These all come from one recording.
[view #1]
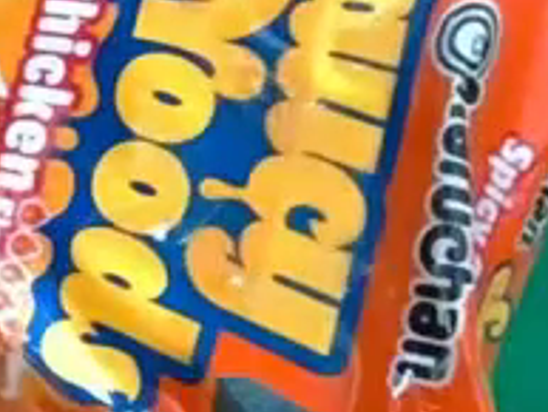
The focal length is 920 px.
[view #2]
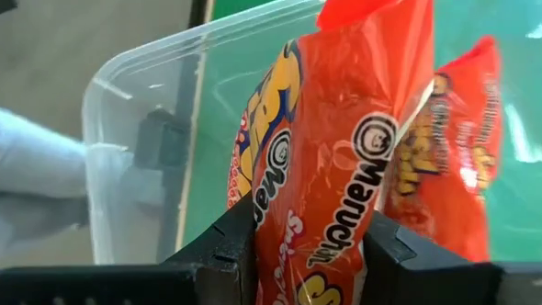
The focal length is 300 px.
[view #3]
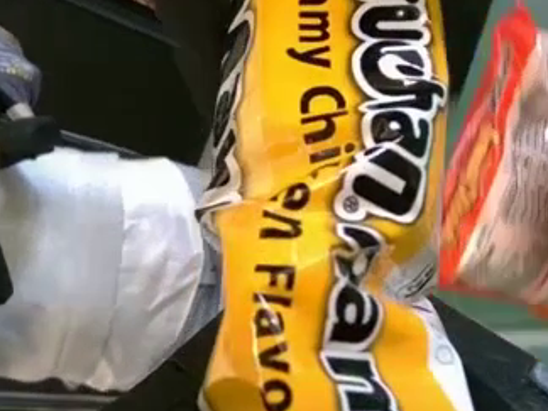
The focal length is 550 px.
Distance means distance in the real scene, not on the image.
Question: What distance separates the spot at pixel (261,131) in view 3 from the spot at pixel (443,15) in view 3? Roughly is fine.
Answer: 37 millimeters

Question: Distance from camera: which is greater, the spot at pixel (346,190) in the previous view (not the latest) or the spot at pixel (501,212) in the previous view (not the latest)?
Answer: the spot at pixel (501,212) in the previous view (not the latest)

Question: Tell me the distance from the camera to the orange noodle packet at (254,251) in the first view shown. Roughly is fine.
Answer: 123 millimeters

